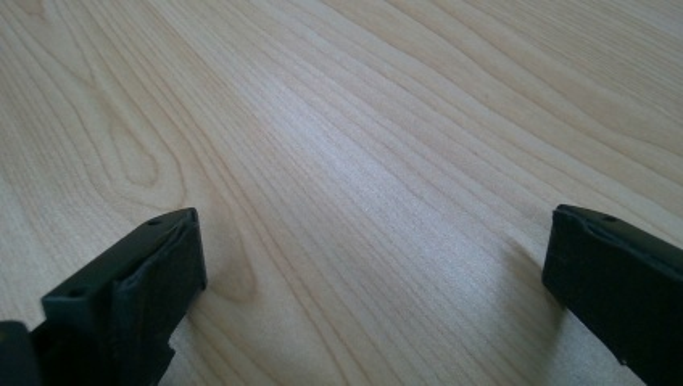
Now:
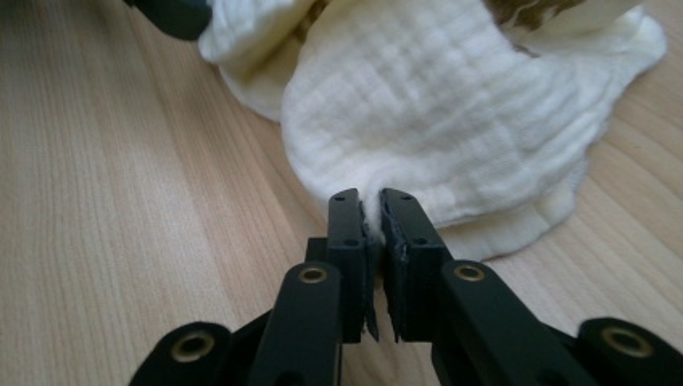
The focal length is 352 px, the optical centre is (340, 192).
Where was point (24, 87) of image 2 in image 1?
out of view
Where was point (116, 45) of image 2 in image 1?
out of view
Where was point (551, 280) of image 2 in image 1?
[296, 83]
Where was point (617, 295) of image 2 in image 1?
[350, 82]
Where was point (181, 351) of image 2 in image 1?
on the gripper
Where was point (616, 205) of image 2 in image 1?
[353, 24]
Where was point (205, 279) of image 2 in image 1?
out of view
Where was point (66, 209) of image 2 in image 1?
out of view
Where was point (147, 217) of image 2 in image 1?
out of view
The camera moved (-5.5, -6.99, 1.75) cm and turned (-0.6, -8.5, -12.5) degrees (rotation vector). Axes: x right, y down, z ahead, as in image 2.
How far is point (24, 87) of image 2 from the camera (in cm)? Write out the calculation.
Match in image 1: out of view, so can't triangulate
Estimated depth ≈ 16.0 cm
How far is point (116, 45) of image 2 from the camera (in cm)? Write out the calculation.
Match in image 1: out of view, so can't triangulate
Estimated depth ≈ 17.0 cm
